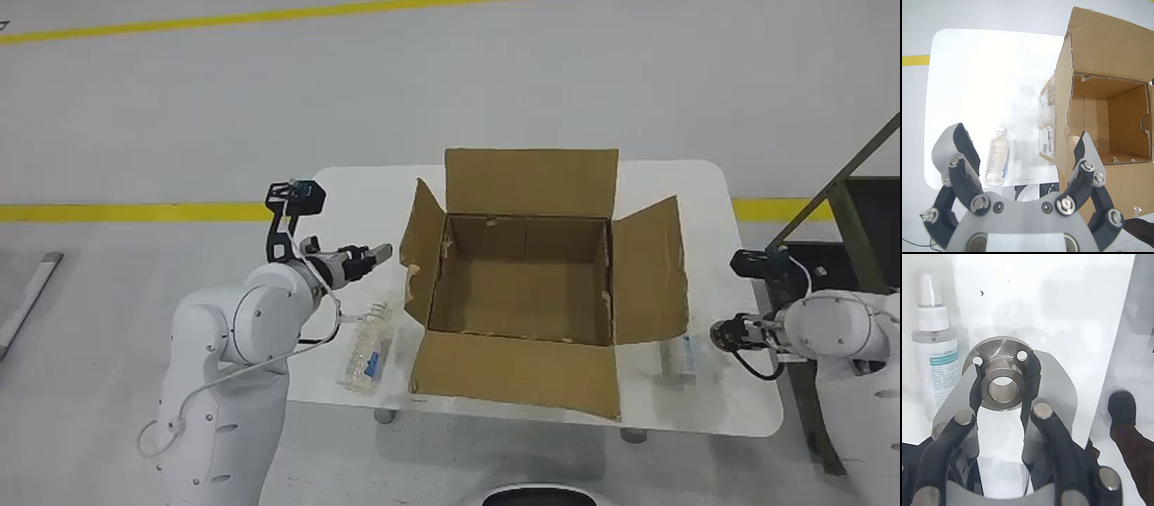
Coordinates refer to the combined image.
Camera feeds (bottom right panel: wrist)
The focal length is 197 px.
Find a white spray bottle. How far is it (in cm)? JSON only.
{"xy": [937, 352], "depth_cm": 16.9}
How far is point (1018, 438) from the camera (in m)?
0.237
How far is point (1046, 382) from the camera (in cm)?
10.0
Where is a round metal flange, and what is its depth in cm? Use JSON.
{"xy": [1000, 350], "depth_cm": 12.0}
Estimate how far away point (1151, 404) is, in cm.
82.9
